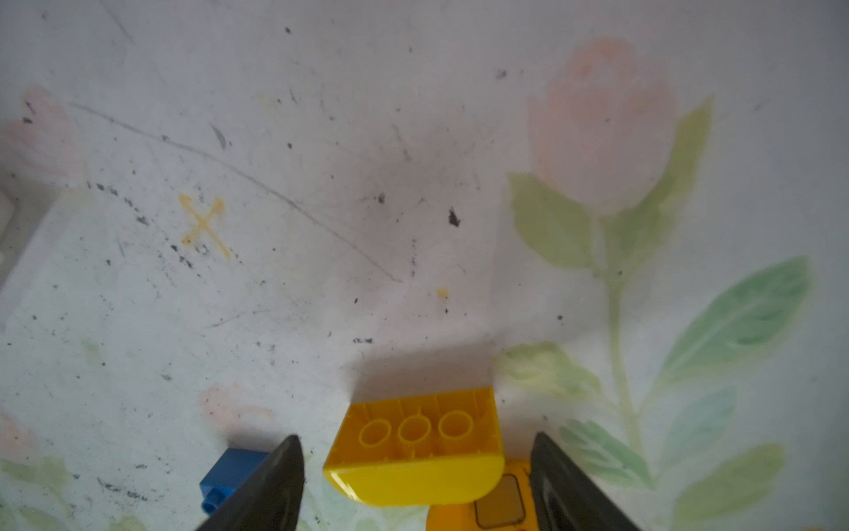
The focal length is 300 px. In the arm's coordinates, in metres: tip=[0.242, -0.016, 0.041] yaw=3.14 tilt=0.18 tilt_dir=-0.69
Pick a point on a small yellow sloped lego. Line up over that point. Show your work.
Small yellow sloped lego: at (417, 450)
Spot straight below the gripper: (429, 378)
Offset right in the image ≈ -0.001 m
Offset up in the image ≈ -0.008 m
Image right, in the arm's axes = (cos(yaw), sin(yaw)) = (cos(3.14), sin(3.14)) = (-1.000, 0.002)
Image up, in the arm's axes = (-sin(yaw), cos(yaw)) = (-0.002, -1.000)
Move = offset right * image right + offset up * image up = -0.001 * (-1.000, 0.002) + (-0.008) * (-0.002, -1.000) = (0.001, 0.008) m
Goal = tip + move = (0.242, -0.016) + (0.001, 0.008) = (0.243, -0.008) m
Distance to move = sqrt(0.001^2 + 0.008^2) = 0.008 m
Lined up before moving (within 0.02 m)? 0.008 < 0.02, so yes
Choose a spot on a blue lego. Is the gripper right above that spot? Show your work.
Blue lego: at (234, 467)
Spot straight below the gripper: (429, 378)
Offset right in the image ≈ -0.093 m
Offset up in the image ≈ -0.050 m
Image right, in the arm's axes = (cos(yaw), sin(yaw)) = (cos(3.14), sin(3.14)) = (-1.000, 0.002)
Image up, in the arm's axes = (-sin(yaw), cos(yaw)) = (-0.002, -1.000)
Move = offset right * image right + offset up * image up = -0.093 * (-1.000, 0.002) + (-0.050) * (-0.002, -1.000) = (0.093, 0.050) m
Goal = tip + move = (0.242, -0.016) + (0.093, 0.050) = (0.335, 0.034) m
Distance to move = sqrt(0.093^2 + 0.050^2) = 0.106 m
Lined up (within 0.02 m)? 0.106 >= 0.02, so no
